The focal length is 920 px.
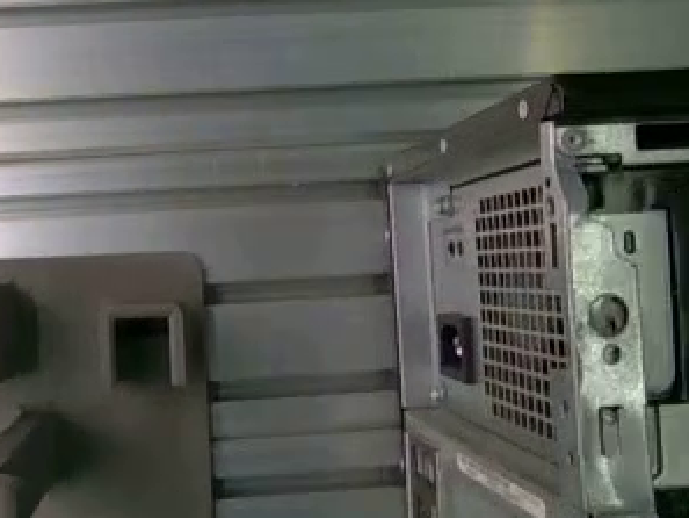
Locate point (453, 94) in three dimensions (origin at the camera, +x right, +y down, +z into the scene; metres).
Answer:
(0.045, -0.070, 0.398)

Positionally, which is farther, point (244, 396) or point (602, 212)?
point (244, 396)

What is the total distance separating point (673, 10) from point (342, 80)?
148mm

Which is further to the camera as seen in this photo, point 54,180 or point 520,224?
point 54,180

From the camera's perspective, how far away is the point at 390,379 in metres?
0.391

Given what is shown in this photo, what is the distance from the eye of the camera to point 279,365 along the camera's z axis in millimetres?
381

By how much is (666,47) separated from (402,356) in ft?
0.580

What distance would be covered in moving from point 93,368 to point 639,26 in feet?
0.894

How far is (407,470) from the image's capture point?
14.84 inches

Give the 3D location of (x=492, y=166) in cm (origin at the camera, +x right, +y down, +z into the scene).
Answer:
(4.5, -2.9, 29.7)

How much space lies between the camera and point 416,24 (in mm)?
395

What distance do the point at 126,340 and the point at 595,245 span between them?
0.633ft

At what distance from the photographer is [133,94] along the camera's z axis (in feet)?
1.217

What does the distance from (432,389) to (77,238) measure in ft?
0.509

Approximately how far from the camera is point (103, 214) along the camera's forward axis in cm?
36.8

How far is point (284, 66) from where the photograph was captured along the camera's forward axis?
38.4 centimetres

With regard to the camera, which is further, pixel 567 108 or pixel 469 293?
pixel 469 293

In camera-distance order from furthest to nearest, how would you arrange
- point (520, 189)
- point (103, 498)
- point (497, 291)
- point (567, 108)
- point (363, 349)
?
point (363, 349), point (103, 498), point (497, 291), point (520, 189), point (567, 108)

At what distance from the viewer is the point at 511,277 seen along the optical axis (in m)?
0.298

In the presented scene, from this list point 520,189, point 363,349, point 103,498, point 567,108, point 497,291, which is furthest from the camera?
point 363,349

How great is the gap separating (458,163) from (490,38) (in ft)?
0.355

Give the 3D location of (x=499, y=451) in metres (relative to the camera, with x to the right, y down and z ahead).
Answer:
(0.047, 0.059, 0.295)

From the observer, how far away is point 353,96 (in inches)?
15.32
